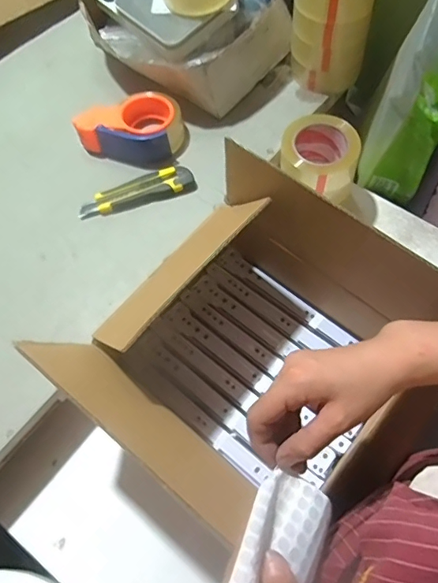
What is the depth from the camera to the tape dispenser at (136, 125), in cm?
72.9
